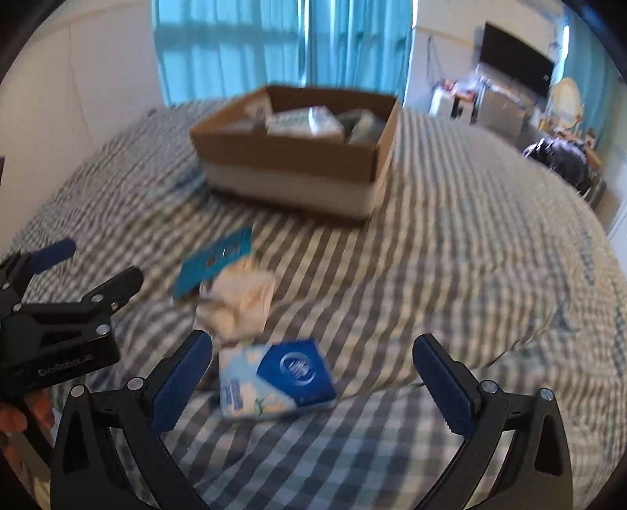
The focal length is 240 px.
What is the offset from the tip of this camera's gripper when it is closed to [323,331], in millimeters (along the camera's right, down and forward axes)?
(7, 18, 60)

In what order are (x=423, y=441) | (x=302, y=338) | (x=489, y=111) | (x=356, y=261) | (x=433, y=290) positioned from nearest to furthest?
(x=423, y=441)
(x=302, y=338)
(x=433, y=290)
(x=356, y=261)
(x=489, y=111)

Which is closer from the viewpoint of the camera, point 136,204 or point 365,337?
point 365,337

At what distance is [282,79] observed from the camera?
1.423 metres

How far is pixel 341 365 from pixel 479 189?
1.098 feet

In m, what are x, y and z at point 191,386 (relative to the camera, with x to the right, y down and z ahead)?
(-0.048, 0.048, 0.078)

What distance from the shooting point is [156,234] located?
0.249 m

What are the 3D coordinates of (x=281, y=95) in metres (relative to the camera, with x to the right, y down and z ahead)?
(-0.051, -0.276, 0.325)

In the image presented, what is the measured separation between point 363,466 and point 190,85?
128.3cm

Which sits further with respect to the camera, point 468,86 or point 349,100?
point 468,86

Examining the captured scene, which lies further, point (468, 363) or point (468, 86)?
point (468, 86)

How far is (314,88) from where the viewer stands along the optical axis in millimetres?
303

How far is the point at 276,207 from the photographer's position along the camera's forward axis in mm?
281

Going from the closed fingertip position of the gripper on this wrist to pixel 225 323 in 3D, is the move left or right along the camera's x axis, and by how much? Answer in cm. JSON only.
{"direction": "left", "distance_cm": 6.6}

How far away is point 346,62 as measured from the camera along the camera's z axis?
5.235ft

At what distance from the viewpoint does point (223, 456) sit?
0.109 meters

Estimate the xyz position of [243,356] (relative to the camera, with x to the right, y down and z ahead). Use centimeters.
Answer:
(-4.7, 6.3, 15.1)

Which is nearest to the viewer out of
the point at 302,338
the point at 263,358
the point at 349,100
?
the point at 263,358

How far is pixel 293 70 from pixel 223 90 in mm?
991

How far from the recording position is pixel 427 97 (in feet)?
5.050

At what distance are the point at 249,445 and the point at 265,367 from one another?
0.180 feet

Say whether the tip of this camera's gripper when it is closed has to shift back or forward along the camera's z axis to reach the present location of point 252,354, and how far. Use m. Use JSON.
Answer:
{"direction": "forward", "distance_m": 0.025}

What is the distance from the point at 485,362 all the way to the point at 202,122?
1.314 ft

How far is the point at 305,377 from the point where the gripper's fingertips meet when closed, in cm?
4.3

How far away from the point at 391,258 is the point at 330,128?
15.2 cm

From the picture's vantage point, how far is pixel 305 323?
7.61 inches

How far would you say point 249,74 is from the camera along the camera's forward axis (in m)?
1.056
